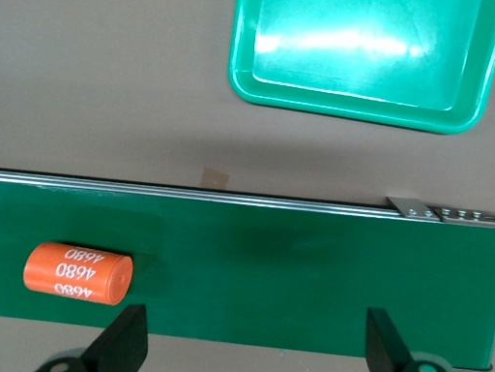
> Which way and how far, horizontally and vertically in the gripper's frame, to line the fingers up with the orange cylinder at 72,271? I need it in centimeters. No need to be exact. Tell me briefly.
Move 18 cm left and 4 cm down.
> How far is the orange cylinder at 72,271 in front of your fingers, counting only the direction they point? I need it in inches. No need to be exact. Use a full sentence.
The gripper's remaining advance to be level with the orange cylinder at 72,271 is 7 in.
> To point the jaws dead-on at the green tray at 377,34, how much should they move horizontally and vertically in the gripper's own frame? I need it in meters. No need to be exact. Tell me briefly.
You'd move 0.11 m right and 0.18 m up.
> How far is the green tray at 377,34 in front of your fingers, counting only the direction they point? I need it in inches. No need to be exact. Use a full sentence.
Moving straight along its axis, the tool tip reaches the level of the green tray at 377,34 after 9 in.
